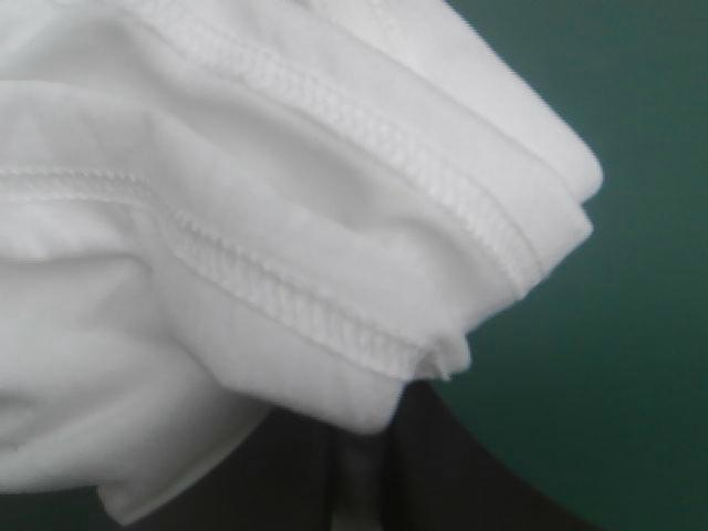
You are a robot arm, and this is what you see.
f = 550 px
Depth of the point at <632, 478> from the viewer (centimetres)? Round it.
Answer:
18
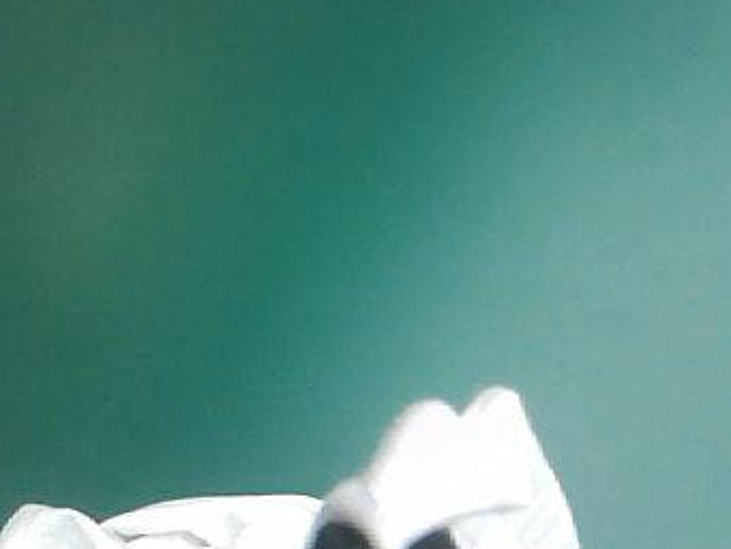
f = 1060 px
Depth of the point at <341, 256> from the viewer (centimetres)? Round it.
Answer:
50
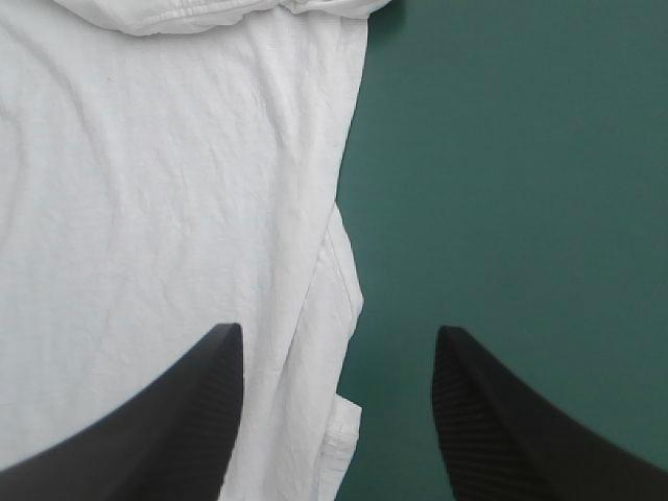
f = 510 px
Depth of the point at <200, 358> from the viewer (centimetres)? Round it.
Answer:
10
